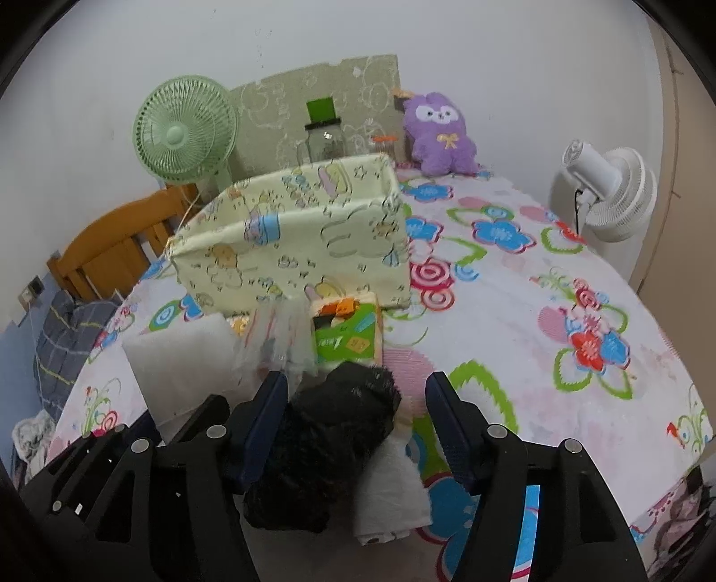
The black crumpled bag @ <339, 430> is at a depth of 110 mm.
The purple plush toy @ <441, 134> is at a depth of 444 mm.
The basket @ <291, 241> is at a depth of 185 mm.
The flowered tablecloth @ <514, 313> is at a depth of 201 mm.
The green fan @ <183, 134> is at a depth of 330 mm.
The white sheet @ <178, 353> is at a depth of 125 mm.
